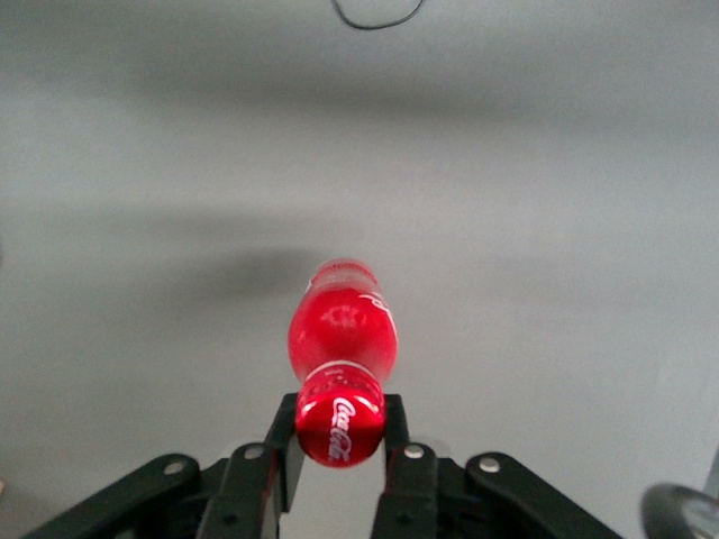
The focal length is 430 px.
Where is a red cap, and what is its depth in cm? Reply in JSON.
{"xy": [340, 399], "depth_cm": 12.3}
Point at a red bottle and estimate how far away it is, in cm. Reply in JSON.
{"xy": [343, 336], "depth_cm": 16.7}
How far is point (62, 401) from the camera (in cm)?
51.8
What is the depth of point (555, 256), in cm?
51.8
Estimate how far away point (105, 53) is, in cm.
41.6
